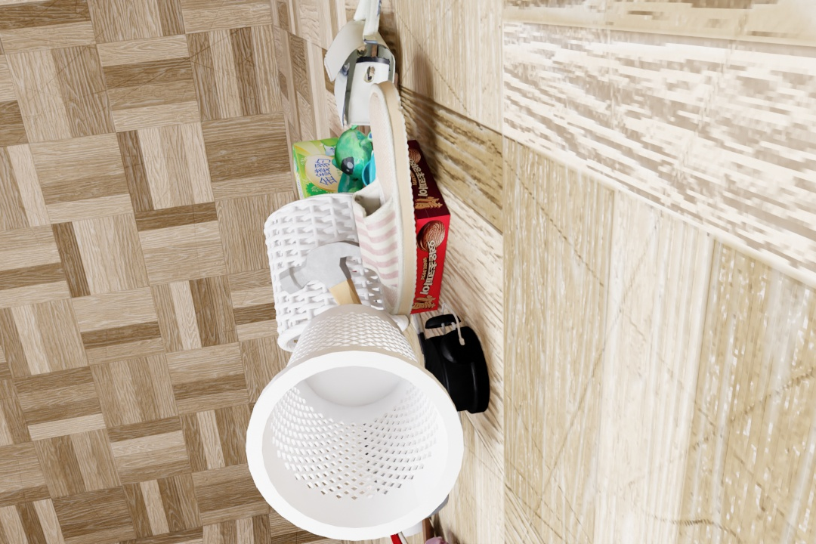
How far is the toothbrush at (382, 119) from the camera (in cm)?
91.5
